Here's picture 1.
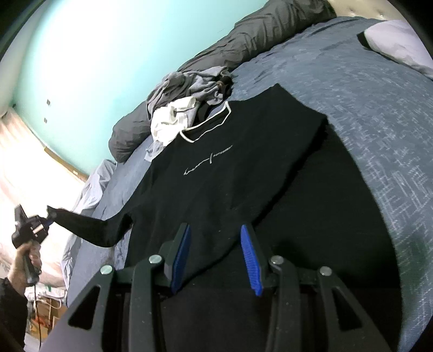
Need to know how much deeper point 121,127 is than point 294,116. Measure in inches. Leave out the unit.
30.9
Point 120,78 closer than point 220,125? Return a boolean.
false
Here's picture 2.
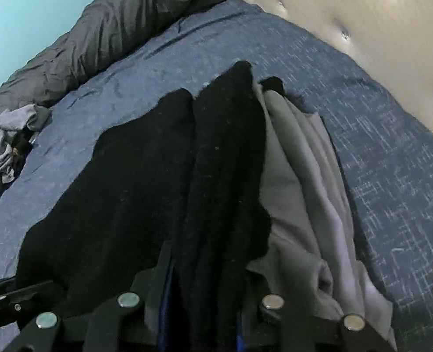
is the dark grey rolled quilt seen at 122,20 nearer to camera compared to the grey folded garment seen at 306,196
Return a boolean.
false
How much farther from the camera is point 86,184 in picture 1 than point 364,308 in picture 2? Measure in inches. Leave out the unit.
49.3
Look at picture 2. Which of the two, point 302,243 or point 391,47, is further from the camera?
point 391,47
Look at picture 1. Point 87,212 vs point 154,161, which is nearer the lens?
point 154,161
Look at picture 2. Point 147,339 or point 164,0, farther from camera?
point 164,0
